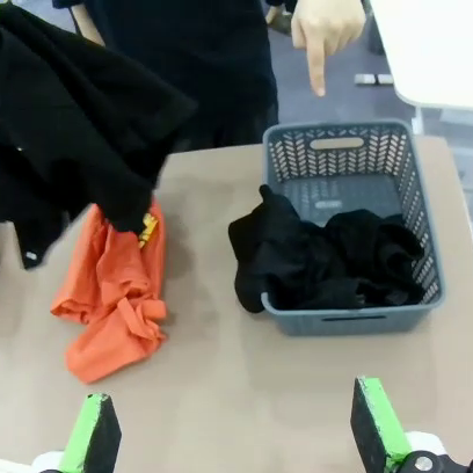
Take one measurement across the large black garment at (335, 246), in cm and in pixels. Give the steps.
Actual span ≈ 25.2 cm
Endpoints: (234, 250), (419, 243)
Span in pixels = √((419 − 234)² + (250 − 243)²) = 185 px
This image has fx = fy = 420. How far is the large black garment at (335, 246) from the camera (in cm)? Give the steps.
Depth = focal length × actual span / span in pixels = 420 × 25.2 / 185 = 57.2 cm
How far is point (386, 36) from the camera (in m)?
0.862
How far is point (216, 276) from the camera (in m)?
0.668
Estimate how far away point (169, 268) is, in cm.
68.7
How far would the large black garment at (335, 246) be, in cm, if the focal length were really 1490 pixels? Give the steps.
Depth = focal length × actual span / span in pixels = 1490 × 25.2 / 185 = 203.0 cm
